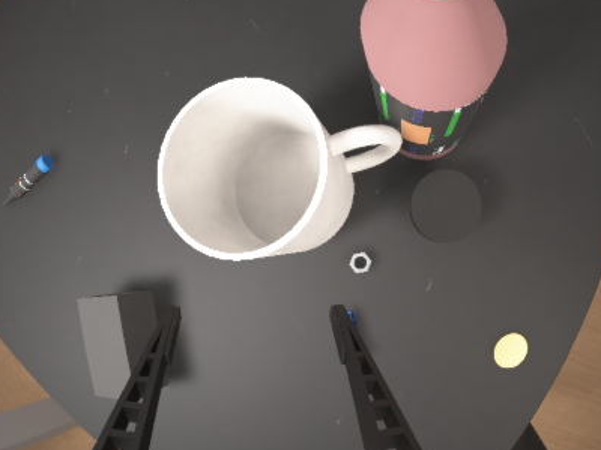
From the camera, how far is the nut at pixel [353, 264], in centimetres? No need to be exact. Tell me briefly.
The depth is 25 centimeters.
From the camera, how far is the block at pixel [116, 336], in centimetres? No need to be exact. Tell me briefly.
The depth is 26 centimeters.
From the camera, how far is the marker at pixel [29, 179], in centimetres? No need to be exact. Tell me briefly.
The depth is 33 centimeters.
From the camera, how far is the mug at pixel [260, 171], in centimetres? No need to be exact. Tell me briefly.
The depth is 28 centimeters.
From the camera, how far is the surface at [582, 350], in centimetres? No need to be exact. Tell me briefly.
The depth is 93 centimeters.
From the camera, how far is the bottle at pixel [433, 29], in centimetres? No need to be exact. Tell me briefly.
The depth is 11 centimeters.
